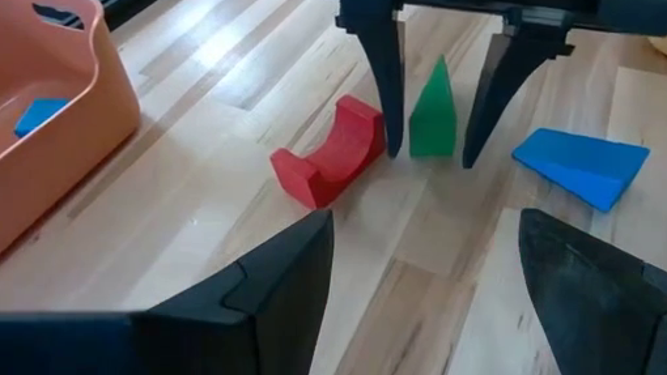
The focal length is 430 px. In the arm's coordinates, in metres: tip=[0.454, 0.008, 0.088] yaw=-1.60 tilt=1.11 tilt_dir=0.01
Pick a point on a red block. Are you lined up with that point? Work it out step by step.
Red block: pixel (315, 177)
Going straight down, the gripper lands at: (433, 355)
Error right in the image ≈ -0.054 m
Error up in the image ≈ 0.077 m
Image right, in the arm's axes = (cos(yaw), sin(yaw)) = (cos(-1.60), sin(-1.60)) = (-0.029, -1.000)
Image up, in the arm's axes = (-sin(yaw), cos(yaw)) = (1.000, -0.029)
Move = error right × image right + error up × image up = -0.054 × (-0.029, -1.000) + 0.077 × (1.000, -0.029) = (0.079, 0.052) m
Target = tip + move = (0.454, 0.008) + (0.079, 0.052) = (0.533, 0.060) m
Length of the move = √(0.079² + 0.052²) = 0.095 m
Lined up (within 0.02 m)? 0.095 ≥ 0.02, so no
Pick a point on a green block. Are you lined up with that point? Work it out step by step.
Green block: pixel (432, 128)
Going straight down, the gripper lands at: (433, 355)
Error right in the image ≈ 0.007 m
Error up in the image ≈ 0.111 m
Image right, in the arm's axes = (cos(yaw), sin(yaw)) = (cos(-1.60), sin(-1.60)) = (-0.029, -1.000)
Image up, in the arm's axes = (-sin(yaw), cos(yaw)) = (1.000, -0.029)
Move = error right × image right + error up × image up = 0.007 × (-0.029, -1.000) + 0.111 × (1.000, -0.029) = (0.111, -0.010) m
Target = tip + move = (0.454, 0.008) + (0.111, -0.010) = (0.565, -0.002) m
Length of the move = √(0.111² + (-0.010)²) = 0.111 m
Lined up (within 0.02 m)? 0.111 ≥ 0.02, so no
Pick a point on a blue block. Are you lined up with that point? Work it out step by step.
Blue block: pixel (591, 165)
Going straight down, the gripper lands at: (433, 355)
Error right in the image ≈ 0.086 m
Error up in the image ≈ 0.084 m
Image right, in the arm's axes = (cos(yaw), sin(yaw)) = (cos(-1.60), sin(-1.60)) = (-0.029, -1.000)
Image up, in the arm's axes = (-sin(yaw), cos(yaw)) = (1.000, -0.029)
Move = error right × image right + error up × image up = 0.086 × (-0.029, -1.000) + 0.084 × (1.000, -0.029) = (0.082, -0.088) m
Target = tip + move = (0.454, 0.008) + (0.082, -0.088) = (0.536, -0.080) m
Length of the move = √(0.082² + (-0.088)²) = 0.120 m
Lined up (within 0.02 m)? 0.120 ≥ 0.02, so no
